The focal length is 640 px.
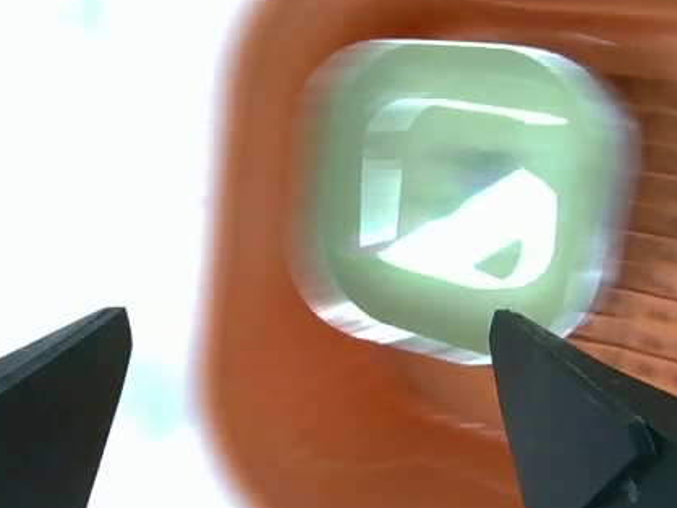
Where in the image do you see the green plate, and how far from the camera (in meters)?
(465, 215), 0.341 meters

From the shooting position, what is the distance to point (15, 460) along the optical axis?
0.098 metres

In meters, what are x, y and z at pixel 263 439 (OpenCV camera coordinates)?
(-0.039, 0.096, 0.329)

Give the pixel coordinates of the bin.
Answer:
[285, 426]

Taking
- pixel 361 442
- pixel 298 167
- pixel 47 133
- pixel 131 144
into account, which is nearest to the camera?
pixel 298 167

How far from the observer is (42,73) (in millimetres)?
583

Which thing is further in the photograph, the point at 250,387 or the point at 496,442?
the point at 496,442

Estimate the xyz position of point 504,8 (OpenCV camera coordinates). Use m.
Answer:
(0.085, -0.125, 0.322)

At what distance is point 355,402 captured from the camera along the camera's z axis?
39.2 cm

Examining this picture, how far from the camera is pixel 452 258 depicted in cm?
34.4

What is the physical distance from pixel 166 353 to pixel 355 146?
0.974 ft

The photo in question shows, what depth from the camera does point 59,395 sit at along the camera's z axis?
113 mm

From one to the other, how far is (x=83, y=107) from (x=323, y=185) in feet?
1.061

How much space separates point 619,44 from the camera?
0.326m

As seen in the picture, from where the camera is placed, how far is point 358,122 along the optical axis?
33.6 cm

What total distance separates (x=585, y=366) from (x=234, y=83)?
0.696 ft

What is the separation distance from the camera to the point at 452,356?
320 millimetres

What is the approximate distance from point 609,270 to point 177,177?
13.05 inches

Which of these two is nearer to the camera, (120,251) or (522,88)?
(522,88)
